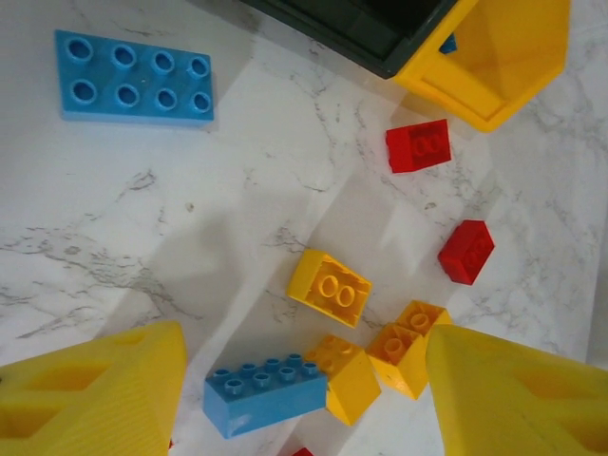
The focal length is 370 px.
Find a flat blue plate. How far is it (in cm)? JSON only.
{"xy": [133, 78], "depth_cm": 15.8}
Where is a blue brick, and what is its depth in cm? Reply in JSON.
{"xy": [266, 391], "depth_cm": 19.3}
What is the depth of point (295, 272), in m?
0.232
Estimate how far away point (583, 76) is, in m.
0.478
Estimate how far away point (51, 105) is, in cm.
15.9
